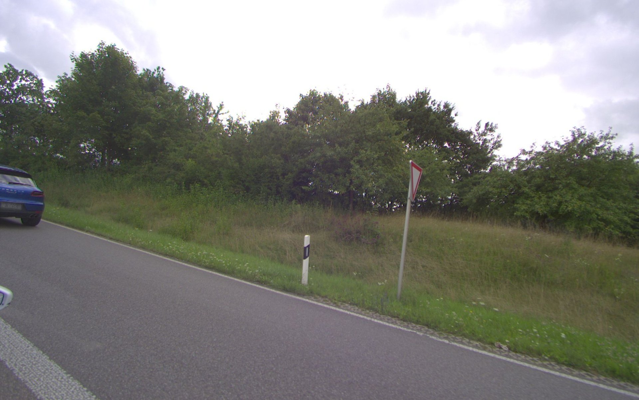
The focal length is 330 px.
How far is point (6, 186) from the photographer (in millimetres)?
8217

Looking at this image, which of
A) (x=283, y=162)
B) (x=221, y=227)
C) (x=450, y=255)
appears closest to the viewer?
(x=450, y=255)

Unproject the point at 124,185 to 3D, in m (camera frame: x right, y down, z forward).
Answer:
(-12.09, -1.41, 20.23)

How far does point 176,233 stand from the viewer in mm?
12826

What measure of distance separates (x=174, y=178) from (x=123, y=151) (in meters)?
9.12

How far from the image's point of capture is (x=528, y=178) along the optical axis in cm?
1891

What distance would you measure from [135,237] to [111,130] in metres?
16.9

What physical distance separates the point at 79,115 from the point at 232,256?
17.8 m

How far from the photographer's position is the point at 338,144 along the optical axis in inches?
634

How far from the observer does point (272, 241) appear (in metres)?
11.8

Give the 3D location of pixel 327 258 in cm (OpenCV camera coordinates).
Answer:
(20, 152, 1045)

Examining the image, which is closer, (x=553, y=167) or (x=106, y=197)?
(x=553, y=167)

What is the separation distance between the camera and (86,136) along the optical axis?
2093cm

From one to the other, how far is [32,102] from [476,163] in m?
39.7

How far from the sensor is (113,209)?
17159mm

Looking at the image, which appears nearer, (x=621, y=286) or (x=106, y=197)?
(x=621, y=286)

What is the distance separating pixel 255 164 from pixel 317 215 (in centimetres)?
531

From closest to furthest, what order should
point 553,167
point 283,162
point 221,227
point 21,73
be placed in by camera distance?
point 221,227 < point 283,162 < point 553,167 < point 21,73

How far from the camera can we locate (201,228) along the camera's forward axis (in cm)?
1357

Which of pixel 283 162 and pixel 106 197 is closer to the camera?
pixel 283 162

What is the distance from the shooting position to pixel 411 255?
1062cm

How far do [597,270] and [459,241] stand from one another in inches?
152

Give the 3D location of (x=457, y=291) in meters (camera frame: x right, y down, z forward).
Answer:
(3.48, 2.02, 8.35)
